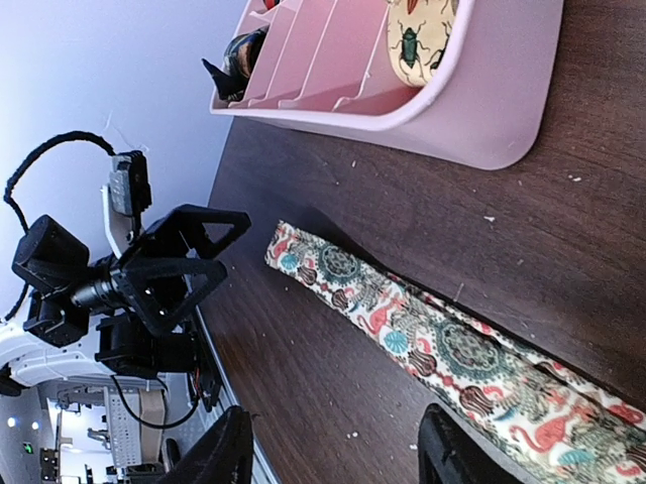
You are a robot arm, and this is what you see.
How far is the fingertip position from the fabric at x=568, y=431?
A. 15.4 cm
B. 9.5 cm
B.
